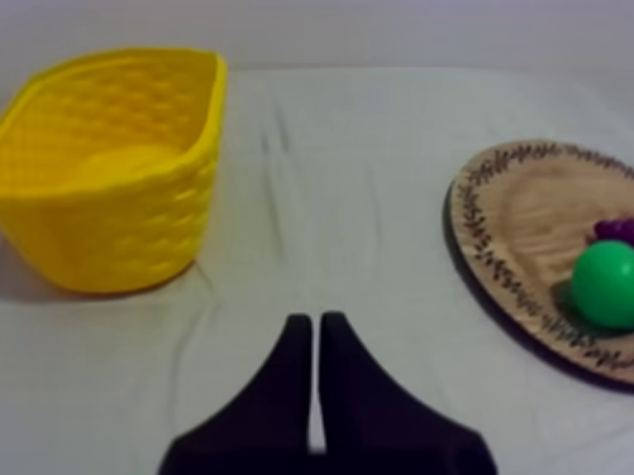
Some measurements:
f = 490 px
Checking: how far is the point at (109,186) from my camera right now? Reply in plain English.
The point at (109,186) sits about 0.285 m away.

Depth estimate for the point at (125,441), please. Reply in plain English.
Close to 0.275 m.

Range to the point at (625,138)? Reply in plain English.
Approximately 0.577 m.

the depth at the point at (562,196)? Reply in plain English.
Its depth is about 0.461 m.

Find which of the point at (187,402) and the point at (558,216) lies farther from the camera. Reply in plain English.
The point at (558,216) is further away.

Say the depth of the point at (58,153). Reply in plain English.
0.450 m.

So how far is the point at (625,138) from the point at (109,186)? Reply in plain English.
It's about 0.642 m.

